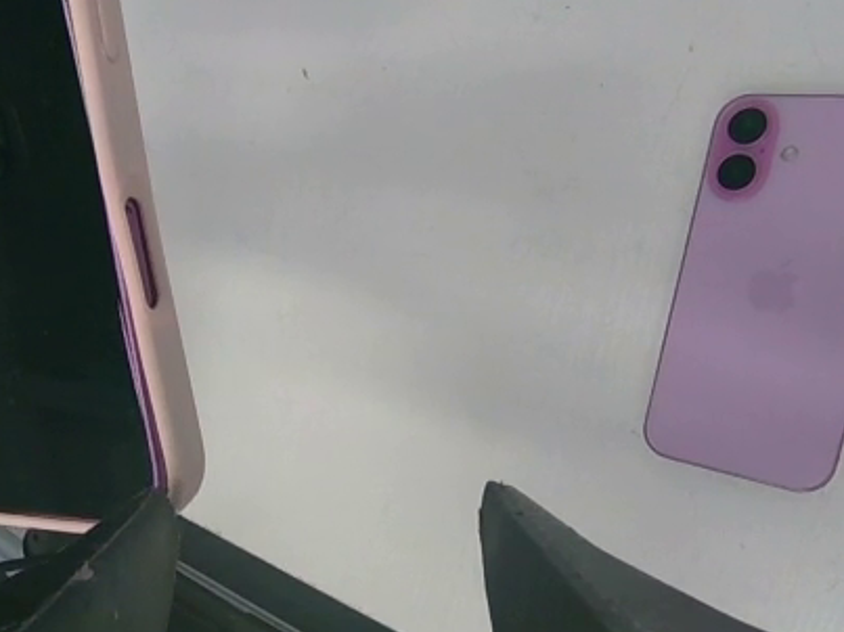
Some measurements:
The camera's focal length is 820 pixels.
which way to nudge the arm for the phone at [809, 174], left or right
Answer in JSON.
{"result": "right"}

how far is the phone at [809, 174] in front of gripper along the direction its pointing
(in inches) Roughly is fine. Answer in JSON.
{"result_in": 7}

